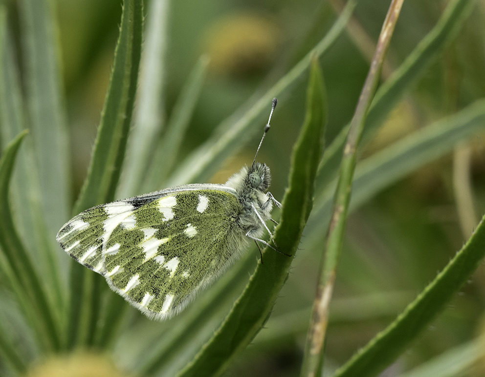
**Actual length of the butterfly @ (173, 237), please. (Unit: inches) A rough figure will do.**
1 inch

